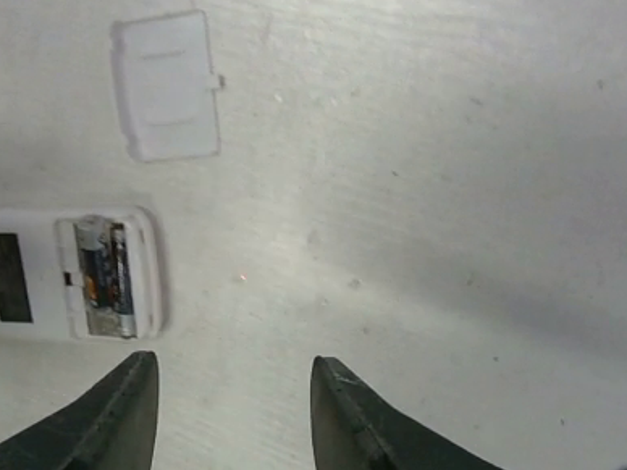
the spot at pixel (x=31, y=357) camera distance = 26.8 centimeters
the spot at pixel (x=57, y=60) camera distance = 23.4 centimeters
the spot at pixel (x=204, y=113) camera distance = 22.5 centimeters
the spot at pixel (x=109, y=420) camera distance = 9.5 centimeters
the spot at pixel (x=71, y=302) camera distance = 23.6 centimeters
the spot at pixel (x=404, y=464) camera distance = 8.2 centimeters
